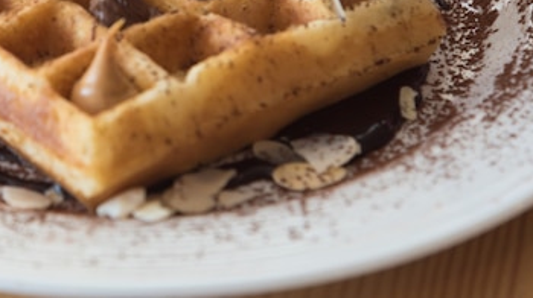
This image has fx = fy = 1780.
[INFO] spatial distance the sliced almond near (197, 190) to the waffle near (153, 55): 36 mm
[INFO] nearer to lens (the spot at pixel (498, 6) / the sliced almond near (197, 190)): the sliced almond near (197, 190)
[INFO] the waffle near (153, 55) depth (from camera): 399 mm
